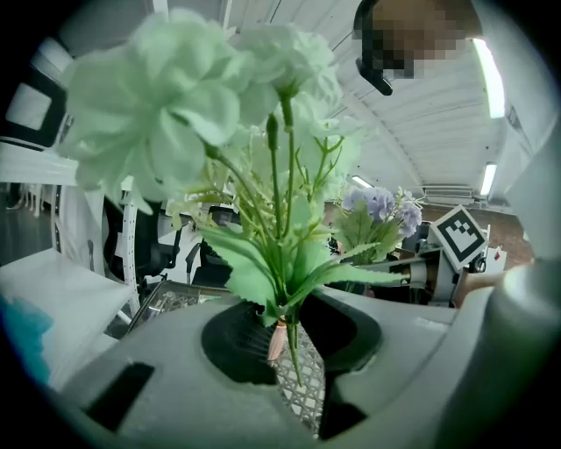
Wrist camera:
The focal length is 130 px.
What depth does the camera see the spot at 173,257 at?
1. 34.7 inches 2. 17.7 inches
1
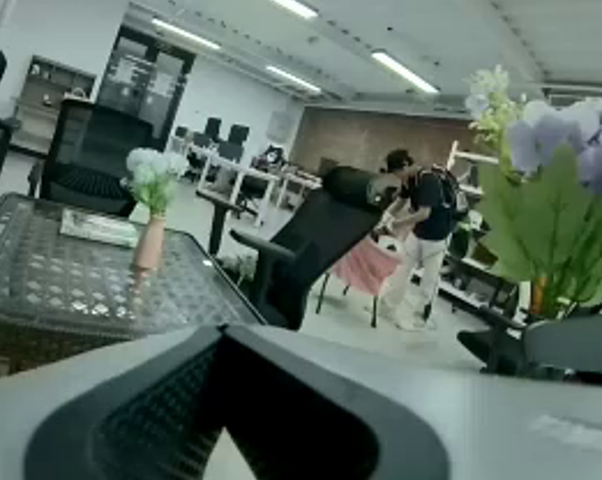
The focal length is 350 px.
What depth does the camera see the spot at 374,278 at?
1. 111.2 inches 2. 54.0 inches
1
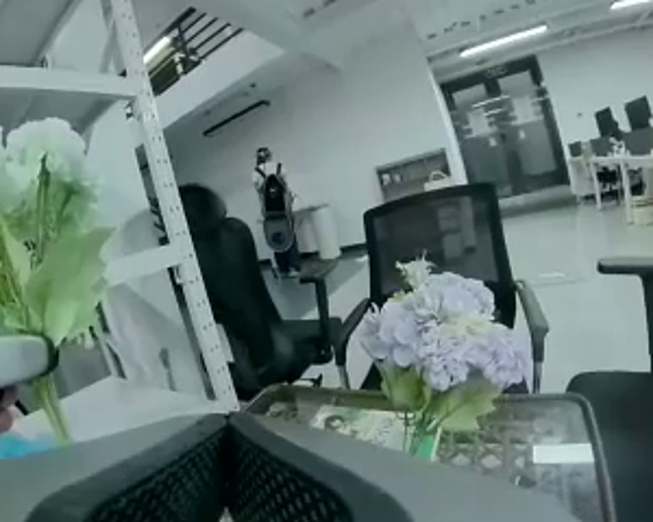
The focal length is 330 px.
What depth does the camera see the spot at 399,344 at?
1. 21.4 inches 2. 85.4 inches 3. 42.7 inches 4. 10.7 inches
4
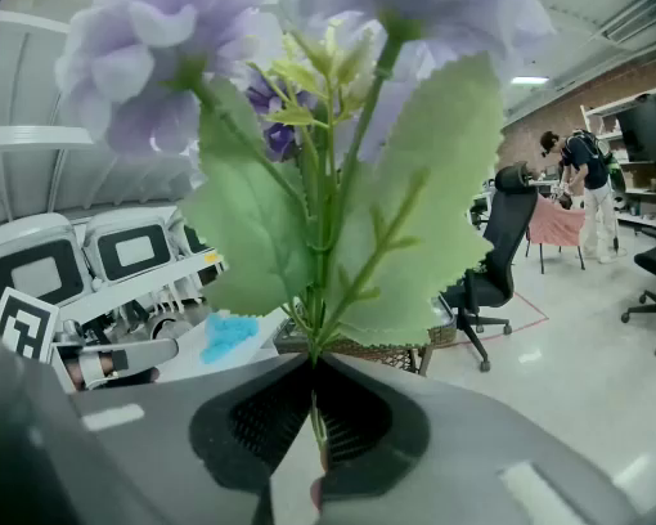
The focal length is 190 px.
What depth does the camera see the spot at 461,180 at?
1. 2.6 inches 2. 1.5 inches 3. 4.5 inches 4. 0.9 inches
1
